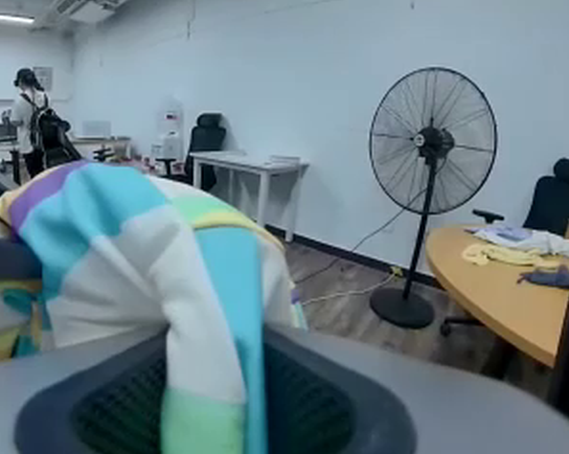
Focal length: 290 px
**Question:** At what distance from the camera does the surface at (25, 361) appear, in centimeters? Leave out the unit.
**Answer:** 6

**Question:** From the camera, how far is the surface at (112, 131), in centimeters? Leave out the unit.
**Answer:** 408

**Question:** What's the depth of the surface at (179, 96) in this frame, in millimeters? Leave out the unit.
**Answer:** 3061

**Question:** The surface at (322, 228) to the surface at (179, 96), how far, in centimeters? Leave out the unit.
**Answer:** 229

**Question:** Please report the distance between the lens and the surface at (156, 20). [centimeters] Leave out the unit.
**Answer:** 298

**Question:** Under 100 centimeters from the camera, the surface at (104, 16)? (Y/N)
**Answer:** N

